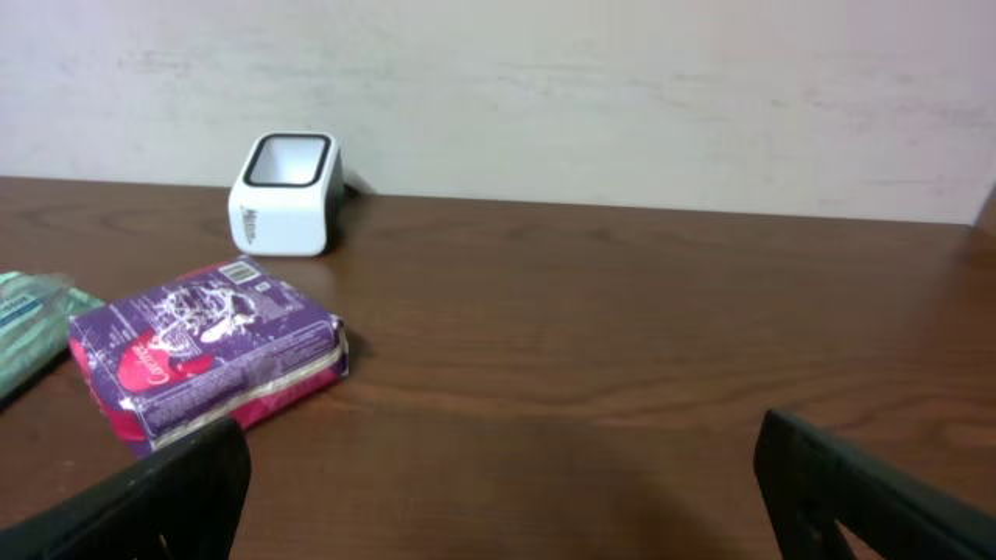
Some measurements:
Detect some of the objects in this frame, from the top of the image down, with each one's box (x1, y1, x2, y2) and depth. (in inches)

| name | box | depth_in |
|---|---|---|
| white plastic device | [229, 132, 344, 255] | 18.0 |
| purple packaged box | [70, 255, 349, 456] | 11.2 |
| green plastic package | [0, 272, 103, 400] | 13.3 |

